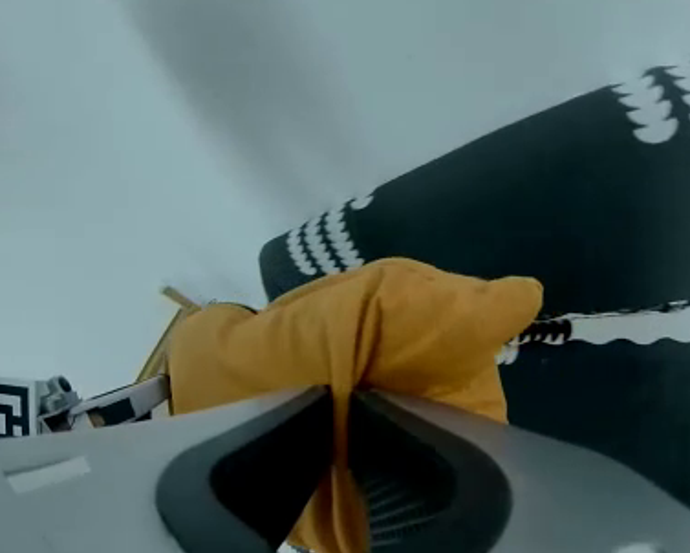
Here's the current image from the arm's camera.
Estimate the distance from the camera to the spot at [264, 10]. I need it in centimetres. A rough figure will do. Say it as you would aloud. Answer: Twenty-seven centimetres.
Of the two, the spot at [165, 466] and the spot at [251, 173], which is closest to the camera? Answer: The spot at [165, 466].
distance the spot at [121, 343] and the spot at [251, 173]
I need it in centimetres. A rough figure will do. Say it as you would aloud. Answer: One hundred one centimetres.
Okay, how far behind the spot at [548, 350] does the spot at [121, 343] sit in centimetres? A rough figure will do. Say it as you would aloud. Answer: Sixty-two centimetres.
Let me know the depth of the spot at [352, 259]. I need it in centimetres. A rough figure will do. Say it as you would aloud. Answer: Fifty-two centimetres.
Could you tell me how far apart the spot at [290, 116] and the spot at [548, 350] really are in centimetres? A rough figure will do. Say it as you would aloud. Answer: Fifty-four centimetres.
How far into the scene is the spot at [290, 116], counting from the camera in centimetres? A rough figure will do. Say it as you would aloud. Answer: Thirty-nine centimetres.
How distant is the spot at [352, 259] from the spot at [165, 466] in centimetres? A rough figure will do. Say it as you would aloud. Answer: Forty-eight centimetres.
